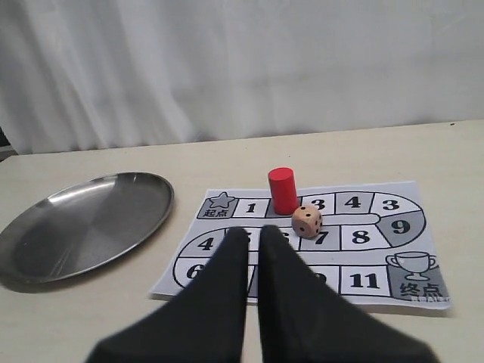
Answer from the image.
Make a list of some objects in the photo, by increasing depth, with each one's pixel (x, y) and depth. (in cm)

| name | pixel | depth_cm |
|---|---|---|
| white board game mat | [373, 245] | 41.1 |
| wooden dice | [306, 219] | 43.1 |
| red cylinder | [281, 181] | 47.1 |
| silver metal tray | [78, 229] | 55.4 |

